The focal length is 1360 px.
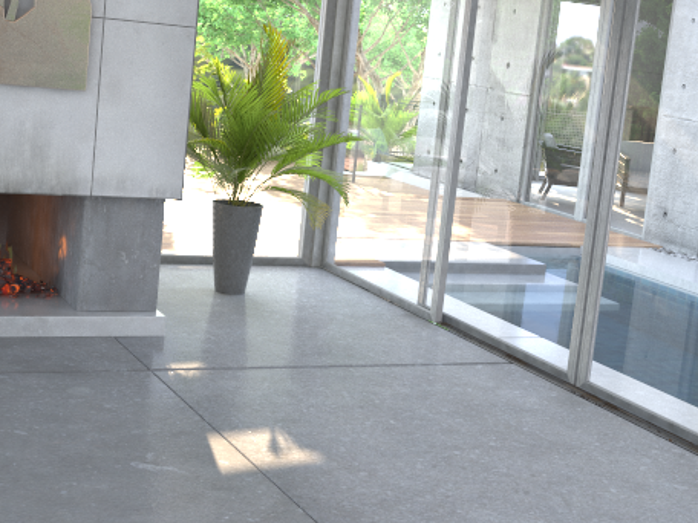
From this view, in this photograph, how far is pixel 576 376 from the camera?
7.41m

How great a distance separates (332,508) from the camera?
5165 mm

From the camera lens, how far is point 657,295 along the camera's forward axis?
22.2 feet

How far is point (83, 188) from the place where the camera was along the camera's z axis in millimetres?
7261

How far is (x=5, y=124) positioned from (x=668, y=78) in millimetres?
3377

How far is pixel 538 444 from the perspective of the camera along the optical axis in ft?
20.5

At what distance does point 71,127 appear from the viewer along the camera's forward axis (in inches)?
282

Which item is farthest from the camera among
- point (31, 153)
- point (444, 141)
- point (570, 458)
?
point (444, 141)

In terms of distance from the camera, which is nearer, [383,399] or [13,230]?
[383,399]

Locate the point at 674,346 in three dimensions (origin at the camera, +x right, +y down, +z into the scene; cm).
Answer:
(161, 42, 665)

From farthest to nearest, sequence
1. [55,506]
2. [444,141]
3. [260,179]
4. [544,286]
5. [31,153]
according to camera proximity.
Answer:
[260,179], [444,141], [544,286], [31,153], [55,506]

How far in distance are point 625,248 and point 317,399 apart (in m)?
1.80

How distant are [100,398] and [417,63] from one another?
3.65m

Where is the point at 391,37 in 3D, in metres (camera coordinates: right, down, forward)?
(0.29, -1.54, 9.31)

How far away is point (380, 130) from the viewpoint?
9423mm

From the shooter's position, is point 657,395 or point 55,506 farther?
point 657,395

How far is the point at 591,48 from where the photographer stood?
7323mm

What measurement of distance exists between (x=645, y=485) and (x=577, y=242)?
6.32 ft

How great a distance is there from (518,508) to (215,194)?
5.01m

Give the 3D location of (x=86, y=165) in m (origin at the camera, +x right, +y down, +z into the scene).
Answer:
(-1.39, -0.51, 7.25)

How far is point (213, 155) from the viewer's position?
9805mm

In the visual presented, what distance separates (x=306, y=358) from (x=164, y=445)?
5.96 feet

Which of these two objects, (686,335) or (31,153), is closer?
(686,335)
